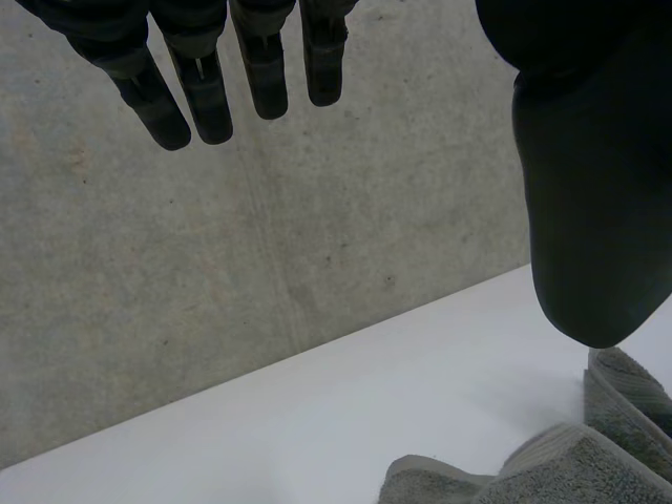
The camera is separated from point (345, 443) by 46.1cm.
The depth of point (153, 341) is 66.2cm.
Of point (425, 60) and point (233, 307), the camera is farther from point (425, 60).
